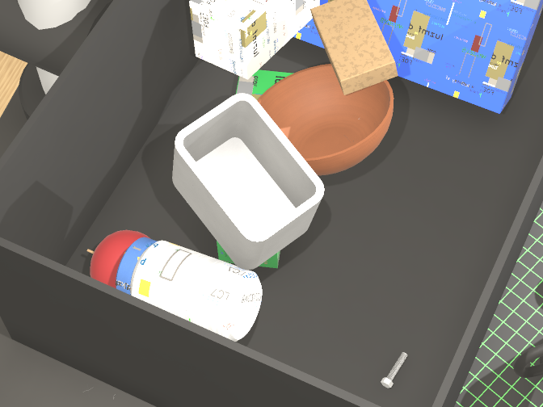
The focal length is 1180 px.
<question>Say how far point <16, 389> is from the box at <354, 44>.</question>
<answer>44.4 cm</answer>
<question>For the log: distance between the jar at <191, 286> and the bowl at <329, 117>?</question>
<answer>22.7 cm</answer>
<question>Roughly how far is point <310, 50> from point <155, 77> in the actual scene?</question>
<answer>19.1 cm</answer>
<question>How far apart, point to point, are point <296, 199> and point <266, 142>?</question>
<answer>5.8 cm</answer>
